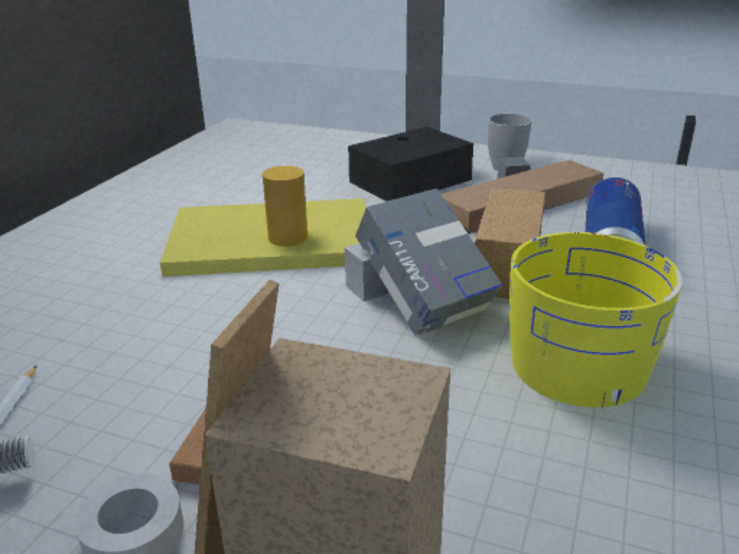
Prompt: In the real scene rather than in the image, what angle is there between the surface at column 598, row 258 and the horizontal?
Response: Approx. 87 degrees

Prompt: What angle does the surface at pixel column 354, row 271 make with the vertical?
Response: Approx. 0 degrees

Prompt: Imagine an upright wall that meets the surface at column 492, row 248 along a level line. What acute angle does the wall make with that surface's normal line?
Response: Approx. 89 degrees

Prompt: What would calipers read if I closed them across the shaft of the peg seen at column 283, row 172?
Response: Approx. 1.5 inches

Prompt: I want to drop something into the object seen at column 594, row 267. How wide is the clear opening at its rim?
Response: Approx. 4.2 inches

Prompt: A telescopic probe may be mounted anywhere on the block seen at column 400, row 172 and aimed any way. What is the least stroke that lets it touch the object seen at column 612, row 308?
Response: Approx. 11.0 inches

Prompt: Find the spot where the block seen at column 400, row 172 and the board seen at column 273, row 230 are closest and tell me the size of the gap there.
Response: Approx. 1.4 inches

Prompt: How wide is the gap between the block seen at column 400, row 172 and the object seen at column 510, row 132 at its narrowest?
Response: Approx. 1.5 inches

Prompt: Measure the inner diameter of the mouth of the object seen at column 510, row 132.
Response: Approx. 2.0 inches

